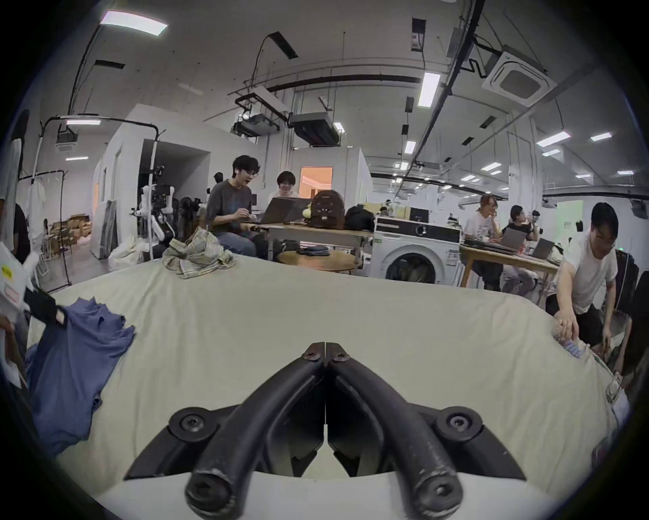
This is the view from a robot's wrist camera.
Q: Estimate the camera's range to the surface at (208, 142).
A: 3.65 m
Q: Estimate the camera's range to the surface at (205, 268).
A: 0.69 m
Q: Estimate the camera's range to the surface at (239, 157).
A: 1.42 m
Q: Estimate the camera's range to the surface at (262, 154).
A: 5.46 m
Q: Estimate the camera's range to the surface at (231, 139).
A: 4.29 m
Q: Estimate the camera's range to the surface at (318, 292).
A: 0.65 m
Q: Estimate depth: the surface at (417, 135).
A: 5.68 m
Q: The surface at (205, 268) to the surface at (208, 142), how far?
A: 4.85 m
